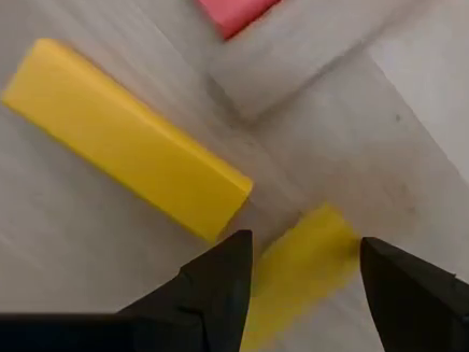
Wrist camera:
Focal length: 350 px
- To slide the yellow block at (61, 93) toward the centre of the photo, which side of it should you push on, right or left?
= left
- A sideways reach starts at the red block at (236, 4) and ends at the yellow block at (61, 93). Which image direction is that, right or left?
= left
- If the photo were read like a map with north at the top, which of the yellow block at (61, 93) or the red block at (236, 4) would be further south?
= the yellow block
